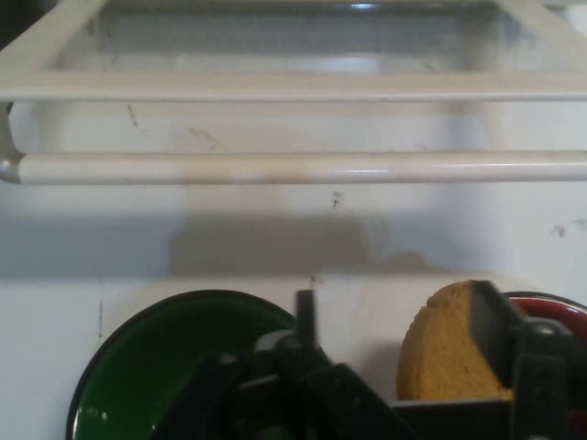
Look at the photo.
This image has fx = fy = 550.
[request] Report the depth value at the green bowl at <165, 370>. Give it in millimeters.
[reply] approx. 331 millimeters
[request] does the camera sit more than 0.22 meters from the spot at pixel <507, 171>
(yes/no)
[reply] yes
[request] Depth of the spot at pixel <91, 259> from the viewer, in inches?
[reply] approx. 16.5 inches
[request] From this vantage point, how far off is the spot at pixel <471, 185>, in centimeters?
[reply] approx. 45.7 centimeters
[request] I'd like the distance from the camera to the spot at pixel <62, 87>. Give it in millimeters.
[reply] approx. 304 millimeters
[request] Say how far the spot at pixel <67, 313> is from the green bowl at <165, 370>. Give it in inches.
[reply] approx. 4.4 inches
